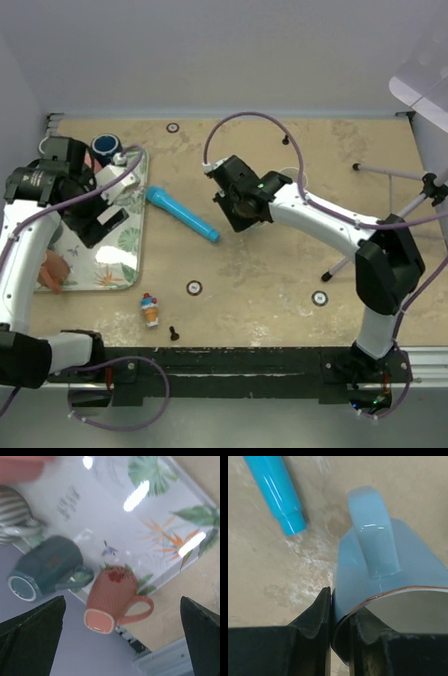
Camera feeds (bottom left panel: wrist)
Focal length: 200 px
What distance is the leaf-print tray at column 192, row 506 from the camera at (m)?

Approximately 0.288 metres.

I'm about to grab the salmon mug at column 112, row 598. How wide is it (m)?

Approximately 0.117 metres.

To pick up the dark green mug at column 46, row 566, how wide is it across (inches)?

Approximately 3.1 inches.

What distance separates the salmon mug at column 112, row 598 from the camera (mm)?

Approximately 309 millimetres.

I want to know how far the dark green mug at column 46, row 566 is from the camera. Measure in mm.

Approximately 301 millimetres.

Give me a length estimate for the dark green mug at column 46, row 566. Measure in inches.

Approximately 5.0 inches.

